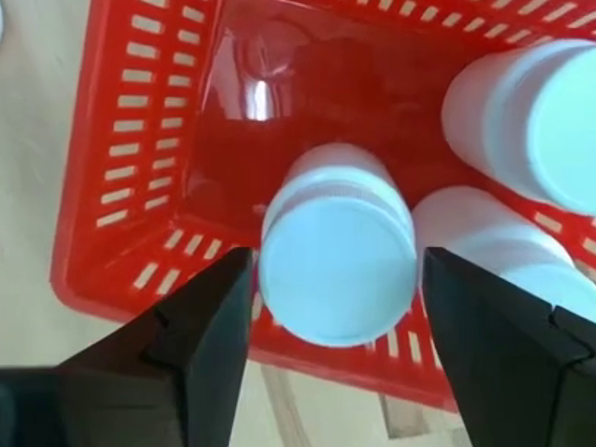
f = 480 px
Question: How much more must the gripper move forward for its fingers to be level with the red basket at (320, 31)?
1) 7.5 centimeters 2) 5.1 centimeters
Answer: 1

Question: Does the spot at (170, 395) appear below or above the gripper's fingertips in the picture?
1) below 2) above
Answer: 1

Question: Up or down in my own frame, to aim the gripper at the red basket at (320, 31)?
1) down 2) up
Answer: 2

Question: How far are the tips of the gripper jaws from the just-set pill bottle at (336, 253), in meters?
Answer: 0.008 meters

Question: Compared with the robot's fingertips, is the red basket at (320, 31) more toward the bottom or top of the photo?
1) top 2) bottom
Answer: 1

